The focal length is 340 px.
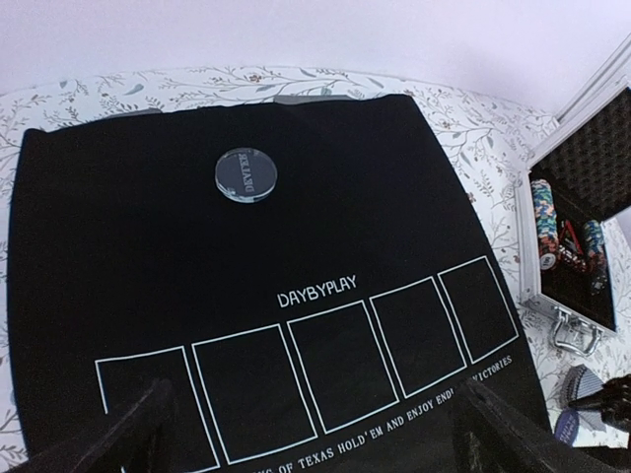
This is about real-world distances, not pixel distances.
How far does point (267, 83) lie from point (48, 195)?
0.943ft

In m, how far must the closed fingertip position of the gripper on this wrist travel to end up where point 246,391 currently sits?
0.16

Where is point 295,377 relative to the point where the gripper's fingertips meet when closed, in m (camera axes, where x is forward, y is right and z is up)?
(0.148, -0.014, -0.060)

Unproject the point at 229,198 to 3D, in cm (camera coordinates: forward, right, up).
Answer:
(29.9, -7.6, 3.1)

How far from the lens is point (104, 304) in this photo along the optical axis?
0.737ft

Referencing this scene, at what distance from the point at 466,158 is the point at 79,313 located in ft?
1.61

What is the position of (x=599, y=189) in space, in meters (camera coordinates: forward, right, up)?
(0.396, 0.457, 0.068)

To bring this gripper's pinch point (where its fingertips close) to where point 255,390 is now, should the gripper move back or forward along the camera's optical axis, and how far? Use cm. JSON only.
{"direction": "forward", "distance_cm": 13.6}

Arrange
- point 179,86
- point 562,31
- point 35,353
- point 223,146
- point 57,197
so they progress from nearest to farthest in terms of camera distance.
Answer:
point 35,353 → point 57,197 → point 223,146 → point 179,86 → point 562,31

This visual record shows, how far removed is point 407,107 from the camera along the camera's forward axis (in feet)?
1.39

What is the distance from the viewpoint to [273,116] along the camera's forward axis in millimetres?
363

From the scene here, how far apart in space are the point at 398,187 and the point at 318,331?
0.18 meters

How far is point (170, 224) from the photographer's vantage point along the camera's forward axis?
0.27 metres

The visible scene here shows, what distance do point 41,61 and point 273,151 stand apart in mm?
321

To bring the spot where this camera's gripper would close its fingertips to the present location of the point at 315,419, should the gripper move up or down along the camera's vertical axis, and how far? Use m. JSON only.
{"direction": "down", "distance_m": 0.091}

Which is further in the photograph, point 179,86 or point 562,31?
point 562,31

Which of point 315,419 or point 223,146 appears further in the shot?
point 223,146

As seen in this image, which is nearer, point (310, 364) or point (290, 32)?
point (310, 364)

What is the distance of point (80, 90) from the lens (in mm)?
317

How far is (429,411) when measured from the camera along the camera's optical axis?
25.3 cm

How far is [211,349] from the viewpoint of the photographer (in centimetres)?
23.4

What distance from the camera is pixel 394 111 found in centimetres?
41.5

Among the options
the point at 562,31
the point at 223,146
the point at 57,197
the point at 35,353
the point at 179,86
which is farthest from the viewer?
the point at 562,31

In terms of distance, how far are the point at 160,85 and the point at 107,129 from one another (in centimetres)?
9.1

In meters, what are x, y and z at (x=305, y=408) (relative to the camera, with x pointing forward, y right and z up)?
(0.232, -0.006, -0.134)

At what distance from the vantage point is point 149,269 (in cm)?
24.9

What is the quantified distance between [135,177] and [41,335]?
165mm
